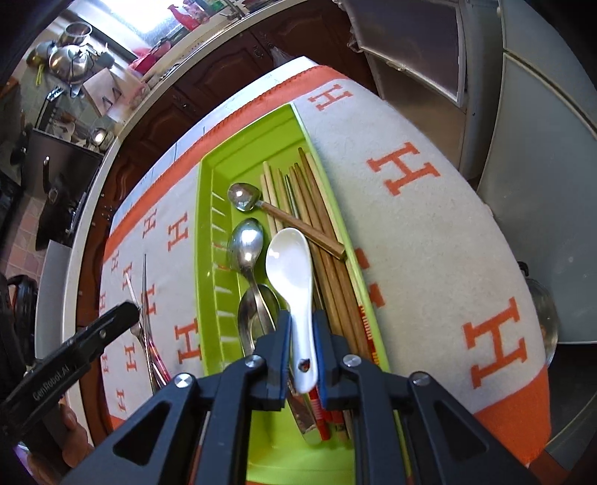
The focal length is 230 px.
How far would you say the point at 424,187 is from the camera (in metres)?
0.15

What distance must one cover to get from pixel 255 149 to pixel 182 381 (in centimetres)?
22.6

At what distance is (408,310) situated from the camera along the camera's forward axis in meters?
0.13

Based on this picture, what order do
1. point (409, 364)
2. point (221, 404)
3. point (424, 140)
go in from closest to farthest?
point (221, 404) < point (409, 364) < point (424, 140)

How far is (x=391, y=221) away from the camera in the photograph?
156 millimetres

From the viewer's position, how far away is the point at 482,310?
109 mm

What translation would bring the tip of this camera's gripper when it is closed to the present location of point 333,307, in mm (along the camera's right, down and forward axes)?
(22, -2, 21)

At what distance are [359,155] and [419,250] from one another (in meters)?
0.10

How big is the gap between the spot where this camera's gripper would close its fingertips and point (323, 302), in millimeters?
31

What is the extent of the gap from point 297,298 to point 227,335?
7.4 cm

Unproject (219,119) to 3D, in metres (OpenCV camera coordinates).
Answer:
(-0.149, -0.256, 0.351)

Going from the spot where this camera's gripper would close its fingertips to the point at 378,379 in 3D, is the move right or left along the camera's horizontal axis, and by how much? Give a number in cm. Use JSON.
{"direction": "right", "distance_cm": 2.6}

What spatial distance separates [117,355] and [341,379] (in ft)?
1.42

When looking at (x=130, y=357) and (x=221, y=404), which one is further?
(x=130, y=357)

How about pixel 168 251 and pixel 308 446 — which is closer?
pixel 308 446

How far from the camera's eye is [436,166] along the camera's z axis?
0.15 meters

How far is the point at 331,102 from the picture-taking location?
0.23 meters

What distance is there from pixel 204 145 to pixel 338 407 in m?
0.40

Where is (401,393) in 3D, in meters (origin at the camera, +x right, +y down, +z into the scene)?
(0.035, 0.047, 0.063)

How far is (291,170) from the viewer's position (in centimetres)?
20.6

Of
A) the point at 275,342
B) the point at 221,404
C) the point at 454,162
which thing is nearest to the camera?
the point at 221,404

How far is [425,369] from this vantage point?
11.6cm

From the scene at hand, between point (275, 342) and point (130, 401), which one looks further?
point (130, 401)

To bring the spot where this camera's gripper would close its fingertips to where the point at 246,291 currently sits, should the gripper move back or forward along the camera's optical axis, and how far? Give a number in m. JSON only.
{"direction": "forward", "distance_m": 0.047}

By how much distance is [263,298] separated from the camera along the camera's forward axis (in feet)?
0.56

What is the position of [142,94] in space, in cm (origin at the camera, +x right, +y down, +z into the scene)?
(-82.8, -85.6, 75.3)

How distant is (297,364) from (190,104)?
1020mm
